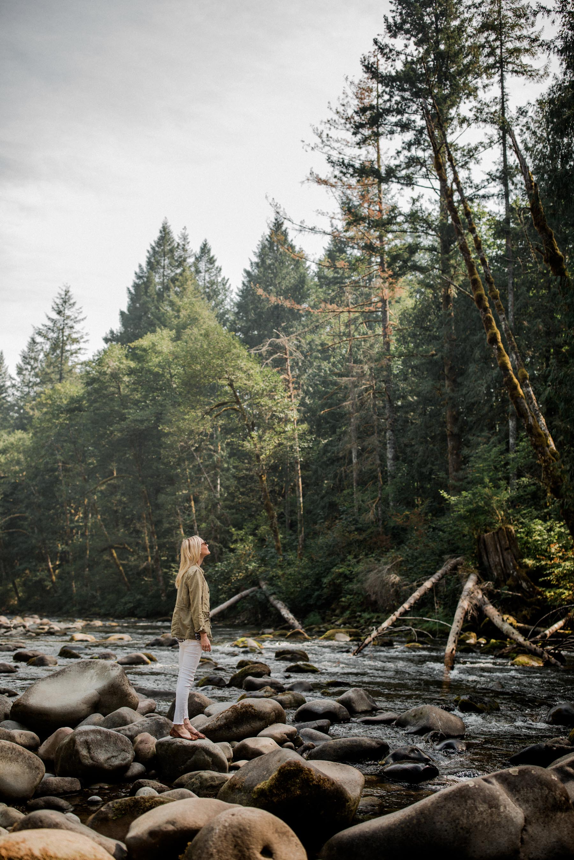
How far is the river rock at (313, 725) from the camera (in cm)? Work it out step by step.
Edges: (296, 725), (330, 726)
Actual size ≈ 34.1 cm
Size in the image = √((330 − 296)² + (726 − 725)²) = 34 px
Focal length ≈ 600 px
Distance = focal length × actual size / size in the image = 600 × 34.1 / 34 = 601.8 cm
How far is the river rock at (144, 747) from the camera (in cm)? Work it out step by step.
Edges: (144, 732), (144, 765)
Actual size ≈ 28.3 cm
Size in the image = 765 − 732 = 33 px
Distance = focal length × actual size / size in the image = 600 × 28.3 / 33 = 514.5 cm
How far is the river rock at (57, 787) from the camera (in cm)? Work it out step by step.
Edges: (36, 788), (81, 787)
Actual size ≈ 33.5 cm
Size in the image = √((81 − 36)² + (788 − 787)²) = 45 px
Distance = focal length × actual size / size in the image = 600 × 33.5 / 45 = 446.7 cm
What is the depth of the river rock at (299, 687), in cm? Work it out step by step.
Edges: (285, 686), (313, 686)
Actual size ≈ 37.7 cm
Size in the image = 313 − 285 = 28 px
Distance = focal length × actual size / size in the image = 600 × 37.7 / 28 = 807.9 cm
